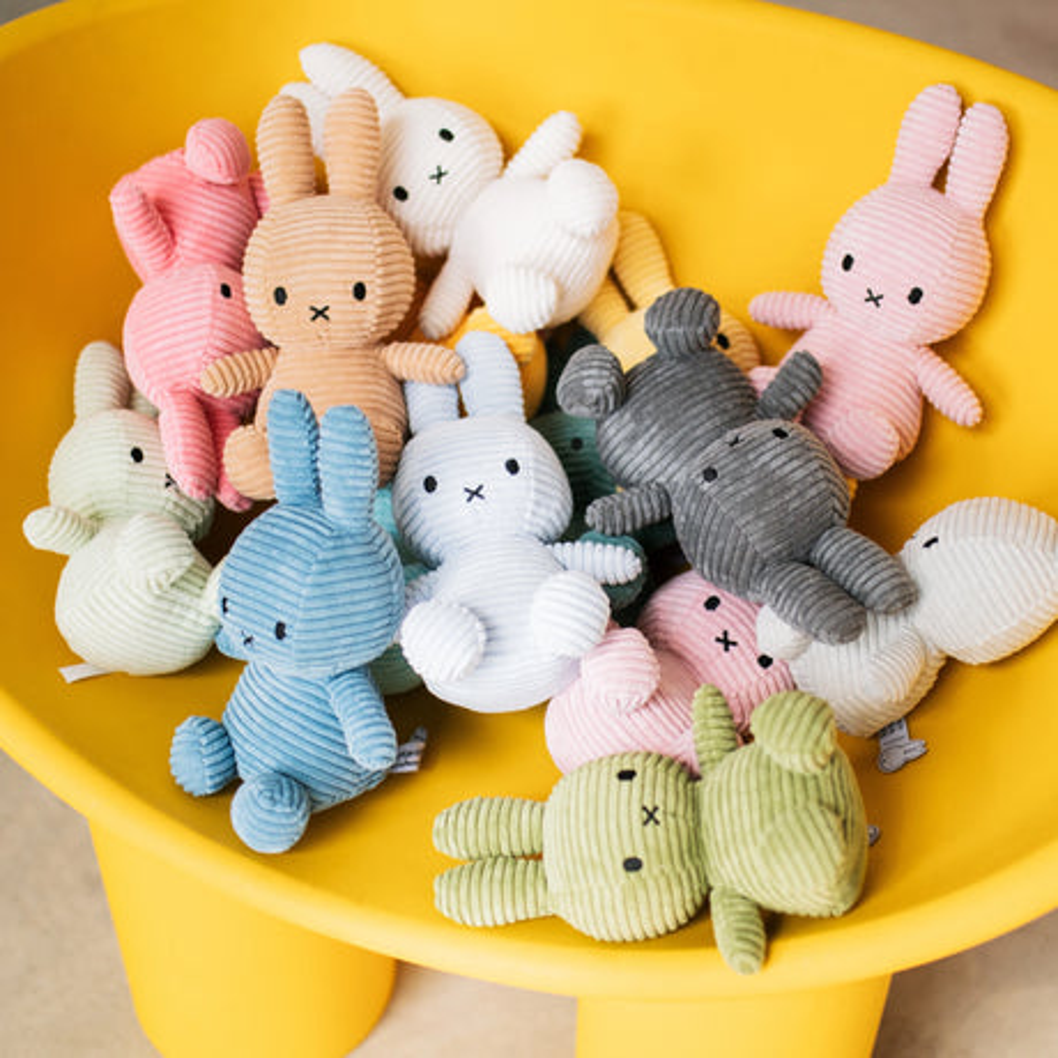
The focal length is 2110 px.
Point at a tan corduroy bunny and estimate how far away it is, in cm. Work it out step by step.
Location: (327, 288)
Edge pixels: (267, 495), (341, 95)
Apparent size = √((341 − 267)² + (495 − 95)²) = 407 px
Physical size ≈ 23.2 cm
Distance = focal length × physical size ÷ apparent size = 2110 × 23.2 ÷ 407 = 120.3 cm
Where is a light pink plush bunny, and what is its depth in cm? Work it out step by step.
Location: (898, 288)
Edge pixels: (842, 468), (957, 95)
Apparent size = √((957 − 842)² + (468 − 95)²) = 390 px
Physical size ≈ 22.3 cm
Distance = focal length × physical size ÷ apparent size = 2110 × 22.3 ÷ 390 = 120.6 cm
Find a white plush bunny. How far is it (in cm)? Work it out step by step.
Location: (495, 543)
Edge pixels: (463, 341), (523, 704)
Apparent size = √((523 − 463)² + (704 − 341)²) = 368 px
Physical size ≈ 20.2 cm
Distance = focal length × physical size ÷ apparent size = 2110 × 20.2 ÷ 368 = 115.8 cm
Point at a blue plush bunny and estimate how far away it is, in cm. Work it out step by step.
Location: (304, 635)
Edge pixels: (272, 852), (336, 410)
Apparent size = √((336 − 272)² + (852 − 410)²) = 447 px
Physical size ≈ 22.8 cm
Distance = focal length × physical size ÷ apparent size = 2110 × 22.8 ÷ 447 = 107.6 cm
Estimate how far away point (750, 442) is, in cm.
113.1
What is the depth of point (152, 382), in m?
1.227
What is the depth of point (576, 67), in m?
1.327
